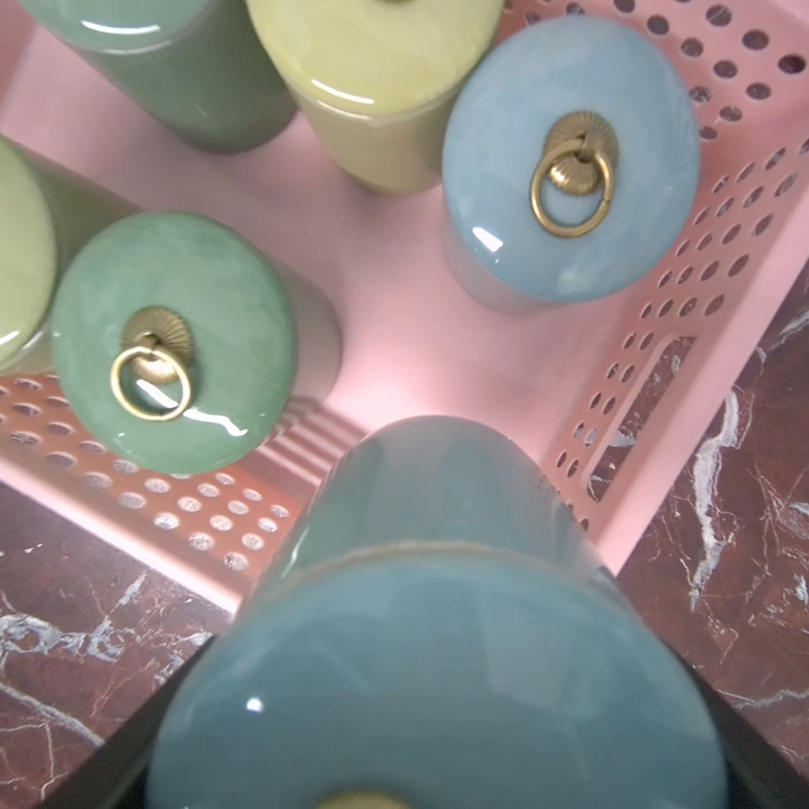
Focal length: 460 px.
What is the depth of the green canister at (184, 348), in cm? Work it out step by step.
Actual size ≈ 7.7 cm
Edge pixels: (114, 451), (254, 248)
Size in pixels = √((254 − 114)² + (451 − 248)²) = 247 px
Distance from the camera = focal length × actual size / size in pixels = 460 × 7.7 / 247 = 14.3 cm
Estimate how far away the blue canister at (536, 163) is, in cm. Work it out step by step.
Actual size ≈ 7.9 cm
Edge pixels: (443, 165), (699, 160)
Size in pixels = √((699 − 443)² + (165 − 160)²) = 256 px
Distance from the camera = focal length × actual size / size in pixels = 460 × 7.9 / 256 = 14.2 cm
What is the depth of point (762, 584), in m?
0.245
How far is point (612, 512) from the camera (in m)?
0.159
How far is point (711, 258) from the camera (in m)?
0.180
